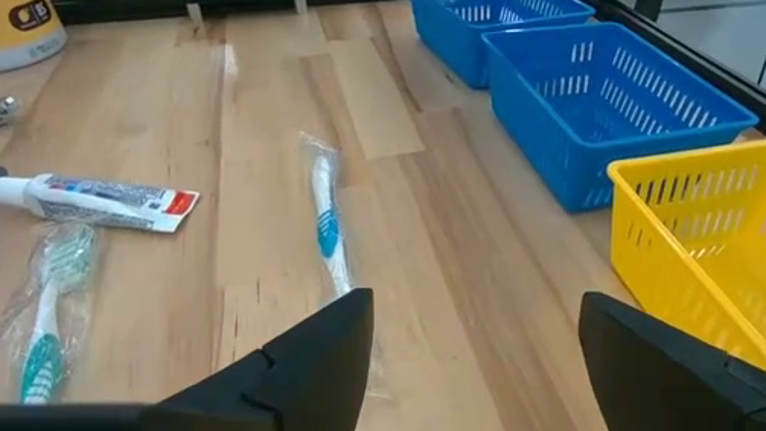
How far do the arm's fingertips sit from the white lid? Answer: About 30.2cm
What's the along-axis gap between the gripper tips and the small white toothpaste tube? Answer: About 15.8cm
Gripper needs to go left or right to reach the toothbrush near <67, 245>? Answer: Left
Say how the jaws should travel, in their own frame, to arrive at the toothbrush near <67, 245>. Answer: Left: 19.4cm, then down: 4.0cm, then forward: 12.8cm
